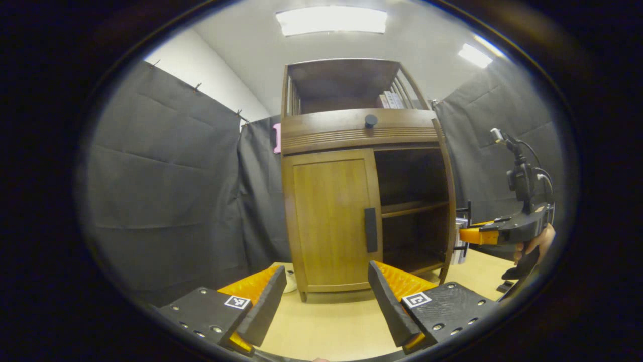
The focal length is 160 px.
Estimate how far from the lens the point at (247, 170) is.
76.8 cm

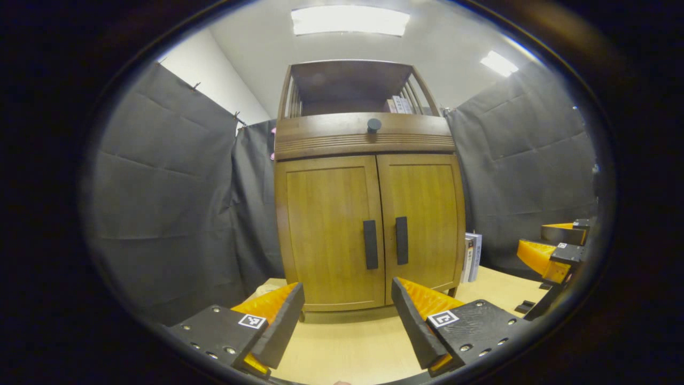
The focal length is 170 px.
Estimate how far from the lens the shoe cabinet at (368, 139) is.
34.6 cm

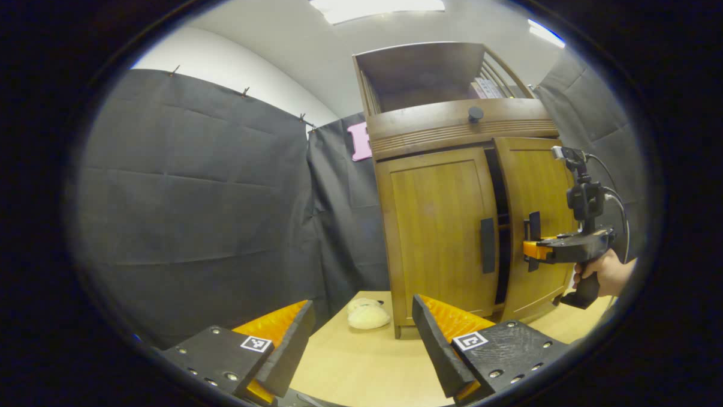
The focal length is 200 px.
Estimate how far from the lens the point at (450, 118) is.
31.4 cm

